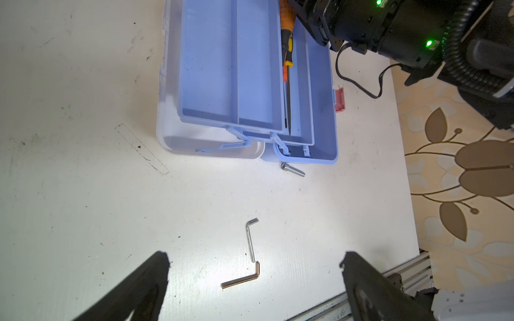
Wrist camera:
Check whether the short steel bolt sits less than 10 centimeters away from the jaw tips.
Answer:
Nope.
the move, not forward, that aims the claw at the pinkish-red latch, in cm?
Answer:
18.2 centimeters right, 2.5 centimeters up.
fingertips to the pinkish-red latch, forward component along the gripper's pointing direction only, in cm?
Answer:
33.1 centimeters.
